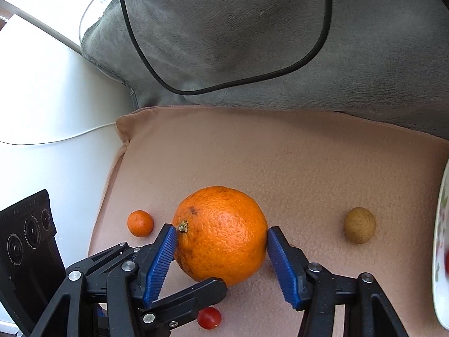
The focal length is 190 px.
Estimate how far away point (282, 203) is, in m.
0.168
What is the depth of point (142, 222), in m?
0.230
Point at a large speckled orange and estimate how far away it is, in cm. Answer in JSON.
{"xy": [220, 224], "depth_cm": 10.7}
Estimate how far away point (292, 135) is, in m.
0.179
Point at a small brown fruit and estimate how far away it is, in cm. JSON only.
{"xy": [358, 222], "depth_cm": 11.1}
